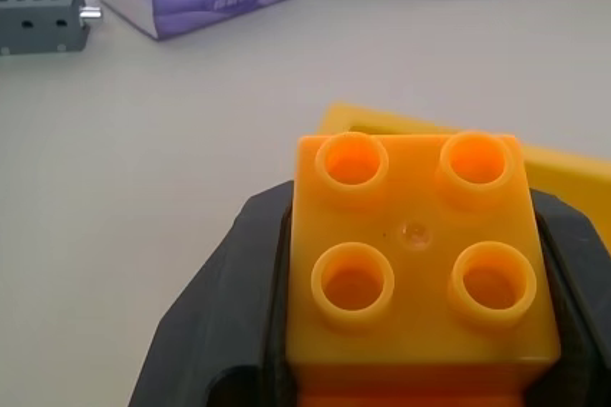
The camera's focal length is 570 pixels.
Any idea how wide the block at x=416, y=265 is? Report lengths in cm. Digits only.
3.2
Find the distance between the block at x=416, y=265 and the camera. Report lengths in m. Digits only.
0.072
